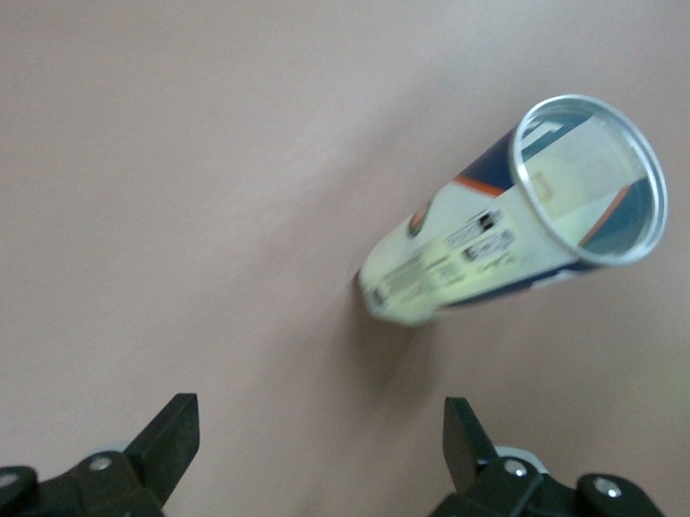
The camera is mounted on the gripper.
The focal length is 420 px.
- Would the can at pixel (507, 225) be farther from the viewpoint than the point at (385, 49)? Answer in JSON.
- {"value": false}
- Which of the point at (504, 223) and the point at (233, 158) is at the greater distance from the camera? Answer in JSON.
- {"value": "point at (233, 158)"}
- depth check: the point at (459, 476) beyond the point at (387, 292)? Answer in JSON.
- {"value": false}
